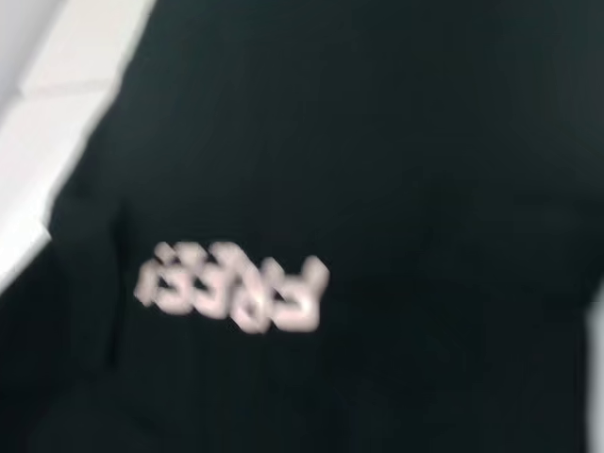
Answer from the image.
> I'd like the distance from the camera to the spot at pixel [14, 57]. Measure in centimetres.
80.3
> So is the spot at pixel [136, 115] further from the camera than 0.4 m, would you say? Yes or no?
Yes
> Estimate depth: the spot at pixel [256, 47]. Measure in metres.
0.518
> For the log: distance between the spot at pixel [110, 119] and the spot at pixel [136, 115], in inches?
1.6
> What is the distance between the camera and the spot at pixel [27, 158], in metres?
0.673
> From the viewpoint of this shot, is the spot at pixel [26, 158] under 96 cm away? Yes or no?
Yes
